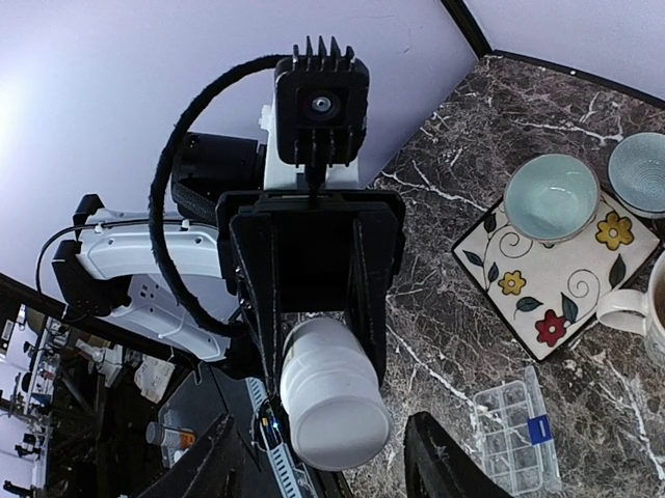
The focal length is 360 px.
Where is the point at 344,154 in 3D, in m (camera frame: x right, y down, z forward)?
(0.009, -0.042, 0.152)

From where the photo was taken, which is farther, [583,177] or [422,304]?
[422,304]

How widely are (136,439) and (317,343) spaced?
311.7 cm

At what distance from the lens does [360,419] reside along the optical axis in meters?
0.088

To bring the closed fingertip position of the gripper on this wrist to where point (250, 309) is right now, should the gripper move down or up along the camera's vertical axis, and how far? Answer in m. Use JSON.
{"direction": "up", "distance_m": 0.021}

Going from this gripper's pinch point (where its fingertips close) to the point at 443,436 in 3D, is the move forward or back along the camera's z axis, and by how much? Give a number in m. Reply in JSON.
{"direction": "back", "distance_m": 0.018}

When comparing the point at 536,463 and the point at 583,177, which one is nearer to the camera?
the point at 536,463

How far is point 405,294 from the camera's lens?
20.53 inches

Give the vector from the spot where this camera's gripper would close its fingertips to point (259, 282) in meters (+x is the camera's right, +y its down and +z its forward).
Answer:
(-0.026, -0.038, 0.050)

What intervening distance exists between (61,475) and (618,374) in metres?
3.865

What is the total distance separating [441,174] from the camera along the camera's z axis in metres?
0.572

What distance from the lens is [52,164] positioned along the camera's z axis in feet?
1.609

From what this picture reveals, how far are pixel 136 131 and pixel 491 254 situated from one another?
0.587m

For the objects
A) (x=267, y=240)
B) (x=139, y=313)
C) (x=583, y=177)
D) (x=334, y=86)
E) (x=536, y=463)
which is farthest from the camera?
(x=139, y=313)

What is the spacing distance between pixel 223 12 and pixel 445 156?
447 millimetres

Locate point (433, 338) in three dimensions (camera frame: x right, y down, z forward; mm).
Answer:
(149, 120, 454)

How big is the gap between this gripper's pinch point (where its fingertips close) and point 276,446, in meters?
0.540

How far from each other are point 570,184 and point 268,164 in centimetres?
36.8

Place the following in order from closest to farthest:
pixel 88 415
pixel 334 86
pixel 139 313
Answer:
pixel 334 86
pixel 139 313
pixel 88 415

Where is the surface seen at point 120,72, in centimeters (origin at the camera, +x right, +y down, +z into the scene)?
(-32.9, -28.9, 46.4)

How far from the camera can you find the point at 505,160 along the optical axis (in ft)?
1.607

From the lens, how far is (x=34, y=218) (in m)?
0.521

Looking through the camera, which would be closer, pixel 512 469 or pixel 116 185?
pixel 512 469

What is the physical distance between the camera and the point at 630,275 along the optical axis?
28.7 centimetres

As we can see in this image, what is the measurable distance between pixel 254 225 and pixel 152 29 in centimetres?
50.6

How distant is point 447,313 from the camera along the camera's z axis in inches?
18.00

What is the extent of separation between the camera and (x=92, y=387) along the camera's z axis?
305.9 centimetres
